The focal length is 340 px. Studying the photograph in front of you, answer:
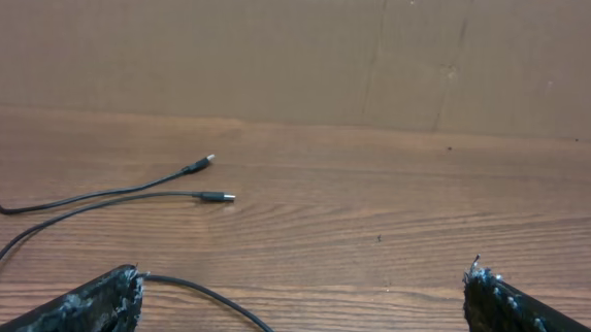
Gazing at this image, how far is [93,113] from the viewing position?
0.592 meters

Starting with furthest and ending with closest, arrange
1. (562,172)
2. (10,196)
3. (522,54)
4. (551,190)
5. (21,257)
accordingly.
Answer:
(522,54) > (562,172) > (551,190) > (10,196) > (21,257)

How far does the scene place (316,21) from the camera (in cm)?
54.7

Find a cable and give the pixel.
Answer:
(229, 302)

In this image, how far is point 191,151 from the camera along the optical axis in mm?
505

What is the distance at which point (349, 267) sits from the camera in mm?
327

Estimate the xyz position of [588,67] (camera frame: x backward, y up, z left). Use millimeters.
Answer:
(-593, 182, -542)

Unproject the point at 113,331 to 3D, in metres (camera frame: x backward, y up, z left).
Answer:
(-0.084, -0.041, 0.045)

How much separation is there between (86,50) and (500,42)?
0.703 meters

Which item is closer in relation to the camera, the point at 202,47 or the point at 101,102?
the point at 202,47

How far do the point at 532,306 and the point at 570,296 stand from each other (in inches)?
13.41

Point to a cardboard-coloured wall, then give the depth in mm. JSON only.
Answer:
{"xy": [390, 54], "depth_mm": 574}

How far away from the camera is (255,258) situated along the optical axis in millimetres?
330

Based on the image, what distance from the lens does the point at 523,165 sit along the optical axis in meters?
0.544

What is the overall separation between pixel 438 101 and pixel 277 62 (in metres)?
0.306

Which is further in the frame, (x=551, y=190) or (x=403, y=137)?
(x=403, y=137)

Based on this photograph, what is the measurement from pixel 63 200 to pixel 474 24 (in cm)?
65.4

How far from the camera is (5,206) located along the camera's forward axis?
0.371 m

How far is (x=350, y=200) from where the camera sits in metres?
0.423
